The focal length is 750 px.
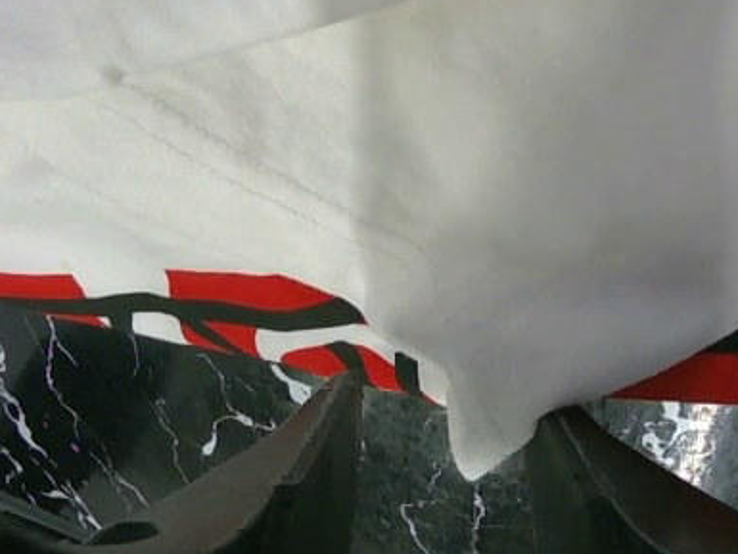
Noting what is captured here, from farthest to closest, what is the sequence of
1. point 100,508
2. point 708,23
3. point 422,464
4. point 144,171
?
point 100,508 → point 422,464 → point 144,171 → point 708,23

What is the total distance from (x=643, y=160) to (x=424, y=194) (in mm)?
37

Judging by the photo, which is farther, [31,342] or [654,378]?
[31,342]

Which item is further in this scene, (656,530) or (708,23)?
(708,23)

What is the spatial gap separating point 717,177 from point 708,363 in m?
0.04

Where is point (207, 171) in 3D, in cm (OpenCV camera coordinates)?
(-2.8, -1.9, 13.8)

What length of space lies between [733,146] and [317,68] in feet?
0.21

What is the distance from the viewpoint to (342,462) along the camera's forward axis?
12.0 cm

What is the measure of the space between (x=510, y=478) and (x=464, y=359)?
75 millimetres

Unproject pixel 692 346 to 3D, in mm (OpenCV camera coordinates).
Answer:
(54, 11, 119)

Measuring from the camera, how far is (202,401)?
0.25 meters

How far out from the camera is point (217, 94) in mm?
130

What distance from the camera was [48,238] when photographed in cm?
18.8

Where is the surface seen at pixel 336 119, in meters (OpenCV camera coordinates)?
(-0.005, -0.026, 0.125)

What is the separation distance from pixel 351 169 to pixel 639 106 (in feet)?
0.16

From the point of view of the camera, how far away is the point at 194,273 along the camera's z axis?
0.568ft

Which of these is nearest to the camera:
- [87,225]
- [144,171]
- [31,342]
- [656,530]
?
[656,530]

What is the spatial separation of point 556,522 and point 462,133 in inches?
2.34

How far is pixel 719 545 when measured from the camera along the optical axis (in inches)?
2.48

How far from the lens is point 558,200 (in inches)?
4.51

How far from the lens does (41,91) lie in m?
0.14

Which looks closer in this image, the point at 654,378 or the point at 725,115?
the point at 725,115

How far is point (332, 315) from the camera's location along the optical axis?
0.527 feet
